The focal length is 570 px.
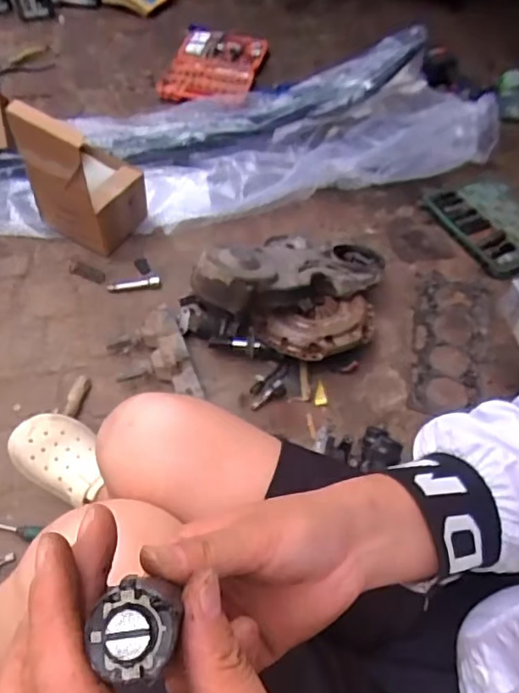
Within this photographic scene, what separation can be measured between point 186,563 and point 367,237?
3.766ft

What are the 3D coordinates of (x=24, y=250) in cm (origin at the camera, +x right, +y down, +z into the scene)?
(-48.0, -19.4, 116.5)

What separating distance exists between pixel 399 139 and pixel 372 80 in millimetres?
169

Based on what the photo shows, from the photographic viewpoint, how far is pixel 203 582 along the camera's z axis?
178 millimetres

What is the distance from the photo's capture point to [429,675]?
0.39 m

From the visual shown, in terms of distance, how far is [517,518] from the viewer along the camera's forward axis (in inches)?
13.47

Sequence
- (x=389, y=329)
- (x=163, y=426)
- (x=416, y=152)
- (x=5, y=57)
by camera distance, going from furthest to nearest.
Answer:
(x=5, y=57), (x=416, y=152), (x=389, y=329), (x=163, y=426)

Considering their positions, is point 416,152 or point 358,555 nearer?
point 358,555

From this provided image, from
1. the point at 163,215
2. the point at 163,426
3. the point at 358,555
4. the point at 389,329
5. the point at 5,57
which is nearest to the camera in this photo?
the point at 358,555

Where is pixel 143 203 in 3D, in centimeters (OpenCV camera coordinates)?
(-24.2, -29.5, 119.8)

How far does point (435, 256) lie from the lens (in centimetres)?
125.7

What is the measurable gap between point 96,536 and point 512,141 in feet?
5.28

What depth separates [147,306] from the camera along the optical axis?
1095 mm

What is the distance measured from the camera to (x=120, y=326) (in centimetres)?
106.4

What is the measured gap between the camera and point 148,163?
4.217ft

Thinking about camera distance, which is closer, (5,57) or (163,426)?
(163,426)

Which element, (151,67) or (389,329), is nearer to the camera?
(389,329)

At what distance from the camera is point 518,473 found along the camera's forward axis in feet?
1.13

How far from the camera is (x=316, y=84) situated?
1427 millimetres

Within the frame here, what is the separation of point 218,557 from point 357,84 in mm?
1441

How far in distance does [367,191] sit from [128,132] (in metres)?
0.59

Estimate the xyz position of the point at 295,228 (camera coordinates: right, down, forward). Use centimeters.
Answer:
(8.2, -26.7, 131.2)

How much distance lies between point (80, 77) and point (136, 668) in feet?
5.49
